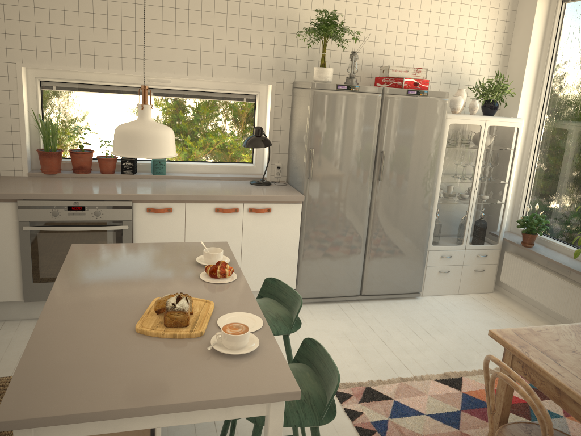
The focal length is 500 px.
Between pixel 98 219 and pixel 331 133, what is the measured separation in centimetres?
177

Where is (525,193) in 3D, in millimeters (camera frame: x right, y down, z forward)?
(2162, -188, 4625)

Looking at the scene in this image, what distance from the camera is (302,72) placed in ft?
13.5

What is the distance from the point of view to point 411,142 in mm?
3972

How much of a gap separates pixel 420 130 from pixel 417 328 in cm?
154

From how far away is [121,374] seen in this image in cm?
147

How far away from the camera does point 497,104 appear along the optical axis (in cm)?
430

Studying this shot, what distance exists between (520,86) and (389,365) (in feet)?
9.17

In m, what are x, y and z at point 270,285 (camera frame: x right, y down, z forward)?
(-0.10, 0.37, 2.61)

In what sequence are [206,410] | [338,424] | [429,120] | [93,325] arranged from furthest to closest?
1. [429,120]
2. [338,424]
3. [93,325]
4. [206,410]

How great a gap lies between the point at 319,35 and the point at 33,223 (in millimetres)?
2398

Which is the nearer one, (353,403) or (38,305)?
(353,403)

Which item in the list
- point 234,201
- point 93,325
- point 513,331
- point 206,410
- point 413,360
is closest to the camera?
point 206,410

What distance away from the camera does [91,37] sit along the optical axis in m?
3.65

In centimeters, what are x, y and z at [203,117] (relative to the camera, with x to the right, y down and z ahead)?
(-72, -81, 418)

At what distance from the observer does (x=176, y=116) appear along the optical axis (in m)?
4.12

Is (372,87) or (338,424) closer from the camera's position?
(338,424)

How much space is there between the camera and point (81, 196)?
335 centimetres

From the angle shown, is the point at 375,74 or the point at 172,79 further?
the point at 375,74

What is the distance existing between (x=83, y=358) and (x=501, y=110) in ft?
14.2

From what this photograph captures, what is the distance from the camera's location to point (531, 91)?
4.47 metres

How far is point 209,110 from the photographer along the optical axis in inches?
165

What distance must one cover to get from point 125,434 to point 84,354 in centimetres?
27
